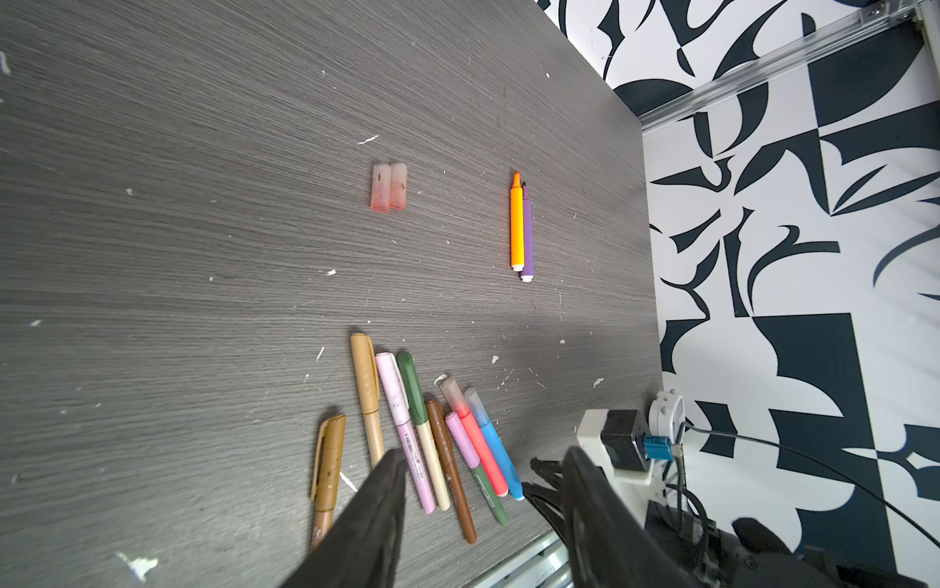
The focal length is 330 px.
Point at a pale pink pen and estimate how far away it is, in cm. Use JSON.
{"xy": [387, 364], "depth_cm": 26.7}
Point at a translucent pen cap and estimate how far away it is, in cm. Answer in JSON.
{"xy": [481, 417], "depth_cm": 32.9}
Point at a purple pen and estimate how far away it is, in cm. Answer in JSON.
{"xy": [527, 274], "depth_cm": 40.6}
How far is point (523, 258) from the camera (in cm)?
40.6
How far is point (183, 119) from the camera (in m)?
0.206
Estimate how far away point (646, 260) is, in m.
0.722
